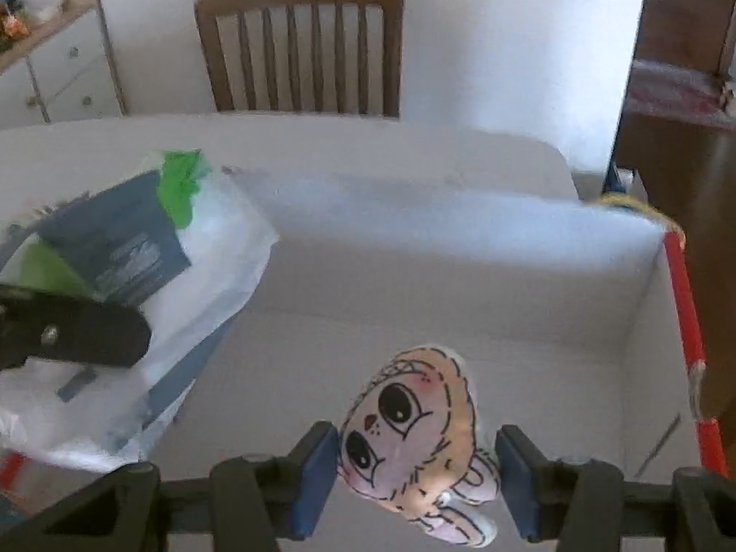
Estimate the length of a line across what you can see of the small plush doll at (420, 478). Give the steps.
True size: about 4.8 cm
Edges: (386, 365), (439, 539)
Apparent size = sqrt((439 - 386)^2 + (539 - 365)^2) = 182 px
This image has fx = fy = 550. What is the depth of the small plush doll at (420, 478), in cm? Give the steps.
Distance from the camera = focal length * true size / apparent size = 550 * 4.8 / 182 = 14.5 cm
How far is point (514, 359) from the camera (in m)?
0.35
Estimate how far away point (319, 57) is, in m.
1.13
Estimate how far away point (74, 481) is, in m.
0.27
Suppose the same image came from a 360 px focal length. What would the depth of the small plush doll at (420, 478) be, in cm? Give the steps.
Distance from the camera = focal length * true size / apparent size = 360 * 4.8 / 182 = 9.5 cm
